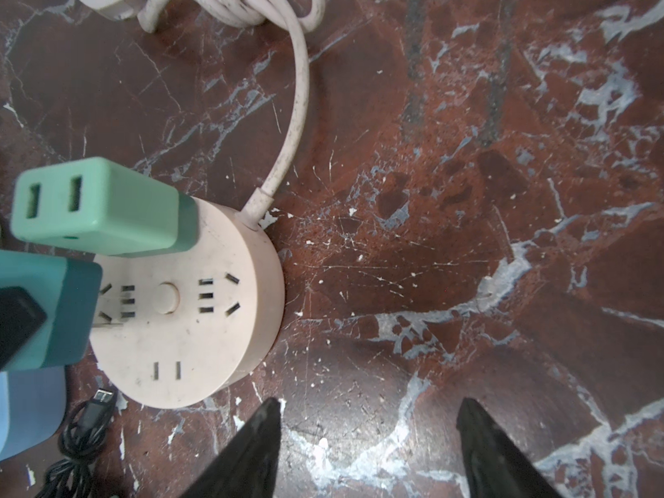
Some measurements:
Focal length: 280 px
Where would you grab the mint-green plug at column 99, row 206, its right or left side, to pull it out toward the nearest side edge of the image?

left

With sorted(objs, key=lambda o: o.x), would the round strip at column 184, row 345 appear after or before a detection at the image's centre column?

before

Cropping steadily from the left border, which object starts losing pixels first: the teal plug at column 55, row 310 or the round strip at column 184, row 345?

the teal plug

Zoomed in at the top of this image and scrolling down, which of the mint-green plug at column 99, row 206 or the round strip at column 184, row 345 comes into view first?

the mint-green plug

